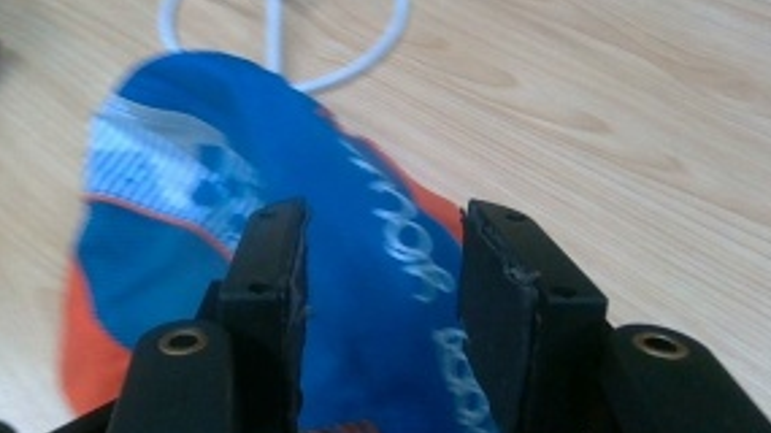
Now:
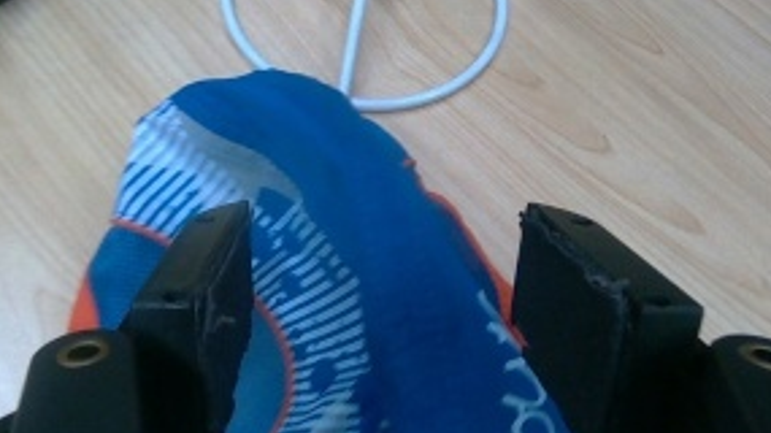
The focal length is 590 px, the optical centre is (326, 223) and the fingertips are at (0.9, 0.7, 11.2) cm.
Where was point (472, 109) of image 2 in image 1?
[388, 76]
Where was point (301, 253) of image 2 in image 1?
[243, 195]
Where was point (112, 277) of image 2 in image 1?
[93, 246]
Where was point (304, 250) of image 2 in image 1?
[245, 195]
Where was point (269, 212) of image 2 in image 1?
[208, 165]
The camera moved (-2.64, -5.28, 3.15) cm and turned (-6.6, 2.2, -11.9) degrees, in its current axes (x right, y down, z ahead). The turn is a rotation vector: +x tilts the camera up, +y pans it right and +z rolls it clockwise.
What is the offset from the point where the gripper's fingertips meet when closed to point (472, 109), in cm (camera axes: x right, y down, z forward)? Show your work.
Match in image 1: (388, 76)
Lens distortion: small
Corrected for the turn = (388, 76) rotated by (6.6, -2.2, 11.9) degrees = (404, 17)
Shift in y = 17 - 109 = -92 px
Pixels from centre = 17 - 223 = -206 px
Depth = (focal length × move down - pixels from centre × move ahead) / shift = (590 × (-5.28) - (-206) × 3.15) / (-92) = (-3115.2 - (-648.9)) / (-92) = -2466.3 / (-92) = 26.8 cm
Right of the camera = (x - centre x) × depth / focal length = (472 - 326) × 26.8 / 590 = 6.6 cm
Down from the camera = (y - centre y) × depth / focal length = (109 - 223) × 26.8 / 590 = -5.2 cm
From the fingertips = (right, down, depth) - fingertips = (6.6, -5.2, 26.8) - (0.9, 0.7, 11.2) = (5.7, -5.9, 15.6) cm
Between the fingers? no
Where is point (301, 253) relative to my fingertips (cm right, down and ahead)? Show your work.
Match in image 1: (243, 195)
Lens distortion: small
Corrected for the turn = (243, 195) rotated by (6.6, -2.2, 11.9) degrees = (233, 107)
Shift in y = 107 - 253 = -146 px
Pixels from centre = 107 - 223 = -116 px
Depth = (focal length × move down - pixels from centre × move ahead) / shift = (590 × (-5.28) - (-116) × 3.15) / (-146) = (-3115.2 - (-365.4)) / (-146) = -2749.8 / (-146) = 18.8 cm
Right of the camera = (x - centre x) × depth / focal length = (301 - 326) × 18.8 / 590 = -0.8 cm
Down from the camera = (y - centre y) × depth / focal length = (253 - 223) × 18.8 / 590 = 1.0 cm
From the fingertips = (right, down, depth) - fingertips = (-0.8, 1.0, 18.8) - (0.9, 0.7, 11.2) = (-1.7, 0.3, 7.6) cm
Between the fingers? no
